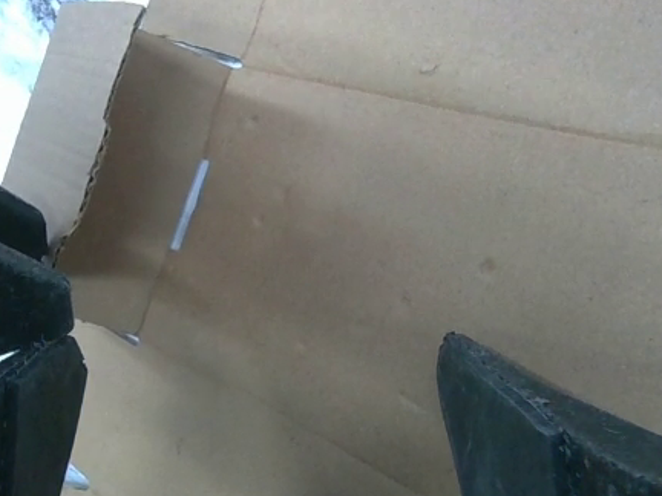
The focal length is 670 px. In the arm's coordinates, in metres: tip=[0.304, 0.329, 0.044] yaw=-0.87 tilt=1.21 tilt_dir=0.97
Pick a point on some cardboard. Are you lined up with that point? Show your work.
Cardboard: at (560, 138)
Where the gripper would land if lowered straight down: (327, 361)
Gap right in the picture ~ 0.064 m
Gap up in the picture ~ 0.044 m
Picture right, in the arm's axes = (cos(yaw), sin(yaw)) = (cos(-0.87), sin(-0.87)) = (0.645, -0.764)
Picture up, in the arm's axes = (-sin(yaw), cos(yaw)) = (0.764, 0.645)
Move = gap right * picture right + gap up * picture up = 0.064 * (0.645, -0.764) + 0.044 * (0.764, 0.645) = (0.075, -0.021) m
New position = tip + move = (0.304, 0.329) + (0.075, -0.021) = (0.379, 0.308) m
Length of the move = sqrt(0.075**2 + (-0.021)**2) = 0.078 m
Lined up (within 0.02 m)? 0.078 >= 0.02, so no
